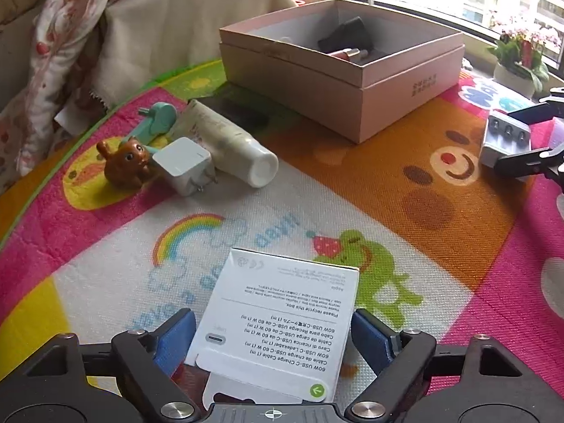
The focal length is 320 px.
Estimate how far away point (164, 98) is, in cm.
34.7
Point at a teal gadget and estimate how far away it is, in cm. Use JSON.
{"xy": [158, 118], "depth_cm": 28.0}
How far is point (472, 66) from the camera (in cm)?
152.3
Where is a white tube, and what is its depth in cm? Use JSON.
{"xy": [227, 142], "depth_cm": 23.0}
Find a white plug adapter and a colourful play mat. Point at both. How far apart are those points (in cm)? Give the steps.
White plug adapter: pixel (184, 165), depth ≈ 22.6 cm
Colourful play mat: pixel (358, 193), depth ≈ 21.8 cm
Gap across the image ≈ 12.6 cm
Depth gap = 22.6 − 21.8 = 0.8 cm
Distance = √(gap across the image² + depth gap²) = √(12.6² + 0.8²) = 12.6 cm
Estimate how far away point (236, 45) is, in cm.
29.7
